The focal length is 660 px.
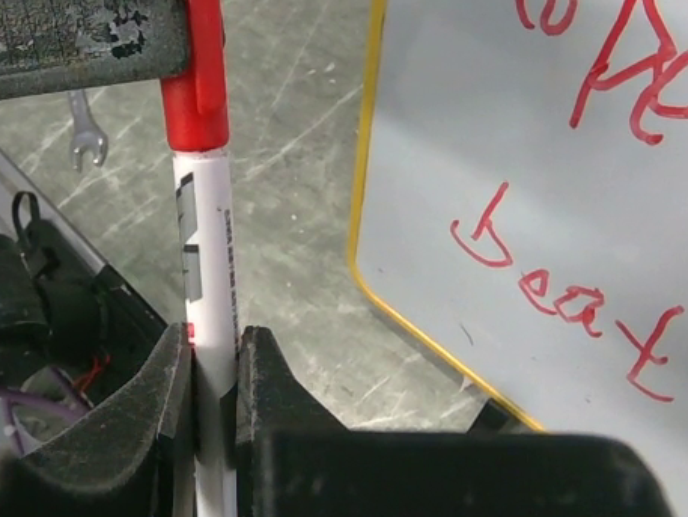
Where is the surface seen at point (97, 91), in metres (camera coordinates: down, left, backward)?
(-0.136, 0.201, -0.508)

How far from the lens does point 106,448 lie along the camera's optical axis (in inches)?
3.09

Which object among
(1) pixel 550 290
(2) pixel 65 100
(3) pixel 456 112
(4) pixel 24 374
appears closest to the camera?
(3) pixel 456 112

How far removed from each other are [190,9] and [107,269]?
0.414 meters

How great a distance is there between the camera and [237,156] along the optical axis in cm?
45.5

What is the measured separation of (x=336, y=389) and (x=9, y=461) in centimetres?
37.9

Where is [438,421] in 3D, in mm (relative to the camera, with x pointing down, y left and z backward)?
(94, -53, -387)

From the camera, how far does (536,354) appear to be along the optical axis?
30.9cm

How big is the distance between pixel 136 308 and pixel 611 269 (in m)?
0.333

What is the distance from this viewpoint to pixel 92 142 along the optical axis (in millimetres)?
500

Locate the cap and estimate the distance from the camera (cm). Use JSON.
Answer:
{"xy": [193, 36], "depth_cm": 10.4}

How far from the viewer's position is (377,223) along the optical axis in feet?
1.102

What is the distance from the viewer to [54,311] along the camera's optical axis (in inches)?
16.26

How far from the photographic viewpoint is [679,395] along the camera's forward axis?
26.3cm

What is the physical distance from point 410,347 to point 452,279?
0.293 feet

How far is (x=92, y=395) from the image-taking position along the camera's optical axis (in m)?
0.467

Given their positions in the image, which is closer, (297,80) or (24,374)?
(24,374)

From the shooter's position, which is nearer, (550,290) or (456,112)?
(456,112)
